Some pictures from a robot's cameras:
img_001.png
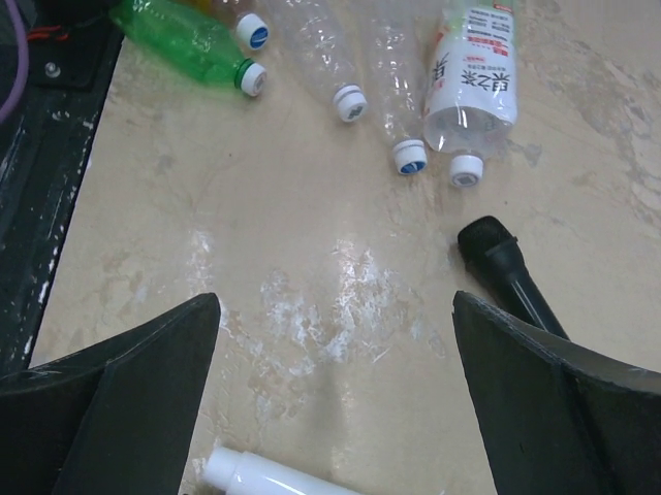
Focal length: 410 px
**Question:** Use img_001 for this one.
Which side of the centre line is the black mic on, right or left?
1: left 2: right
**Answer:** 2

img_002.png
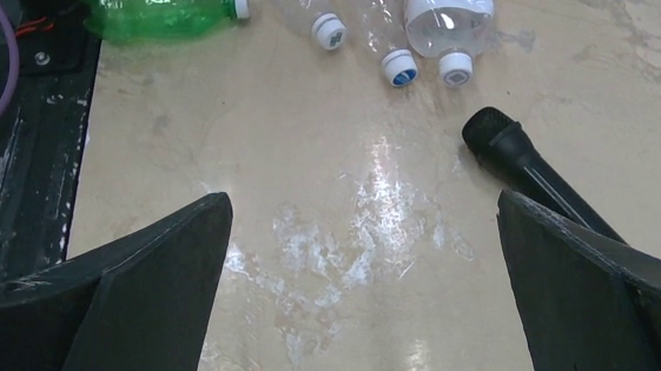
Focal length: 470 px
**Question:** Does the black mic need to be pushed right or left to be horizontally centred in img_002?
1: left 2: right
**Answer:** 1

